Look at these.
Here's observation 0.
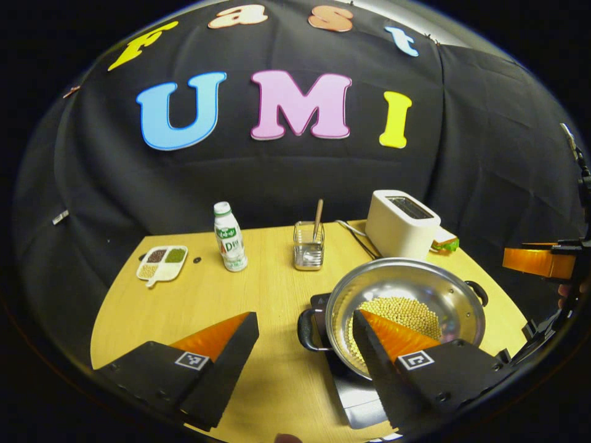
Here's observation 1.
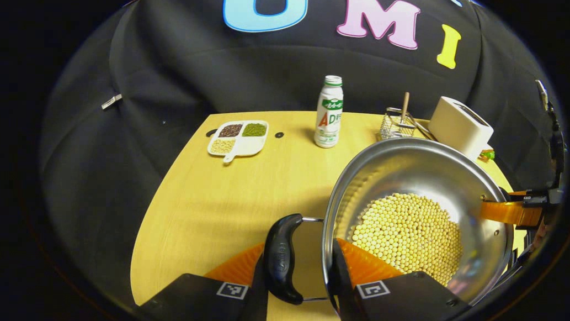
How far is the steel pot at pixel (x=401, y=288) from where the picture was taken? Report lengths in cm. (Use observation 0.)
30.4 centimetres
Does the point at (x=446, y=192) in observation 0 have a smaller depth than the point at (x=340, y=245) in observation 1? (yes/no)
no
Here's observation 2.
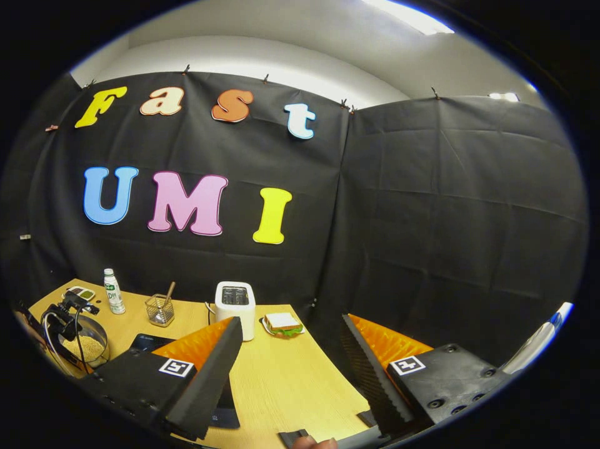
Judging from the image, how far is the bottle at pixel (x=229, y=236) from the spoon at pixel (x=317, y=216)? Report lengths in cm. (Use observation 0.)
23.4 centimetres
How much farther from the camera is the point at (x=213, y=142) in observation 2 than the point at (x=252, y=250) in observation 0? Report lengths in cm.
28.0 centimetres
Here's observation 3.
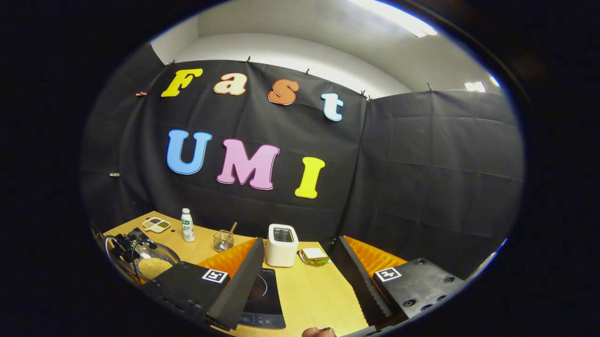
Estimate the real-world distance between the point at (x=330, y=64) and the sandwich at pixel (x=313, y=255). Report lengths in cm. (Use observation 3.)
184.7 centimetres
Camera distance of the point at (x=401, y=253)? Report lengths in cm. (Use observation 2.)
78.6 centimetres
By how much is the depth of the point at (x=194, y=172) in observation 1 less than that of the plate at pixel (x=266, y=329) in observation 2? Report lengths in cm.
22.3 centimetres
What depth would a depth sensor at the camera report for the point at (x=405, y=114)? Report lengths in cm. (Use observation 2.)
80.5 centimetres
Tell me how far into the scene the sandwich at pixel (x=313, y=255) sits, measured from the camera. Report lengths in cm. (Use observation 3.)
62.8 centimetres
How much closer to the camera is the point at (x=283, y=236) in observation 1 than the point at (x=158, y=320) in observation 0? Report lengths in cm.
20.6 centimetres
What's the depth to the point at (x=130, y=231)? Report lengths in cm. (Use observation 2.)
73.3 centimetres
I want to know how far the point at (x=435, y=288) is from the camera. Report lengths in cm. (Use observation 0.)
27.5 centimetres
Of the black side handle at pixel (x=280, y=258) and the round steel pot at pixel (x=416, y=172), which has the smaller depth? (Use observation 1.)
the black side handle
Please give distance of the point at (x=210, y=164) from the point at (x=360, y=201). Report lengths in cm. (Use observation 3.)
109.8 centimetres
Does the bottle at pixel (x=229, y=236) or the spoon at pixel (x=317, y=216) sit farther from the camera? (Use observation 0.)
the spoon
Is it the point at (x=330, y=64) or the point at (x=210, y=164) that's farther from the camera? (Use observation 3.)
the point at (x=330, y=64)
